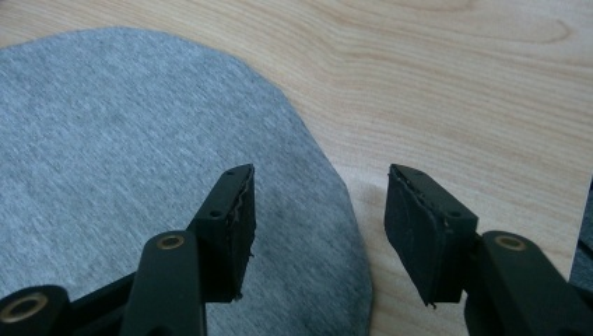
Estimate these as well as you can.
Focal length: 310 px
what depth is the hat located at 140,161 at Roughly 0.128 m.
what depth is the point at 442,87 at Roughly 0.129 m.
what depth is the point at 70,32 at Roughly 0.142 m.
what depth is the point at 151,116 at Roughly 0.132 m.
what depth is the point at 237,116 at Roughly 0.128 m.
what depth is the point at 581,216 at Roughly 0.114 m.
